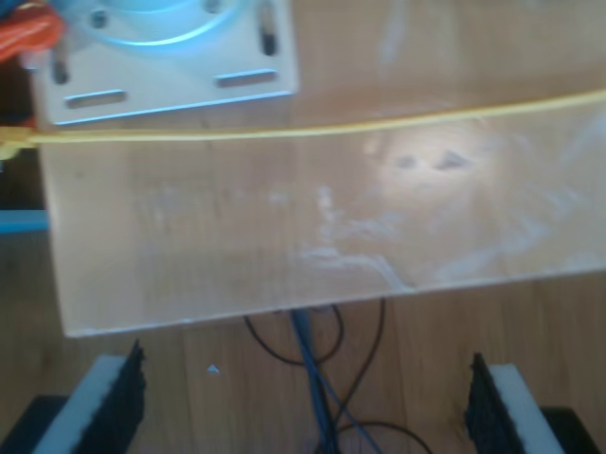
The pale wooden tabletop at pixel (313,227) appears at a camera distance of 29.9 centimeters.
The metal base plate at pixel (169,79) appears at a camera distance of 29.0 centimeters.
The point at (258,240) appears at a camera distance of 29.8 centimeters.
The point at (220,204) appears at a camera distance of 29.7 centimeters.
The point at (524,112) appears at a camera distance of 29.5 centimeters.
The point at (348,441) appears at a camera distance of 105.3 centimeters.
